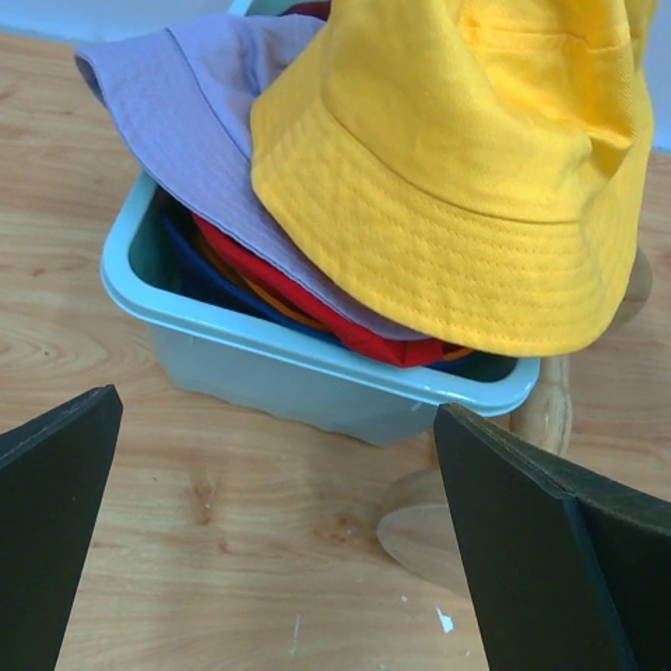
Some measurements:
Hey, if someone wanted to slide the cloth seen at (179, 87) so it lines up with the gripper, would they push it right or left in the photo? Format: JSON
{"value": "right"}
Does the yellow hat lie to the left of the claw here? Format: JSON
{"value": false}
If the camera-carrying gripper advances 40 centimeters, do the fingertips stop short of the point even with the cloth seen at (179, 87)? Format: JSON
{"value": false}
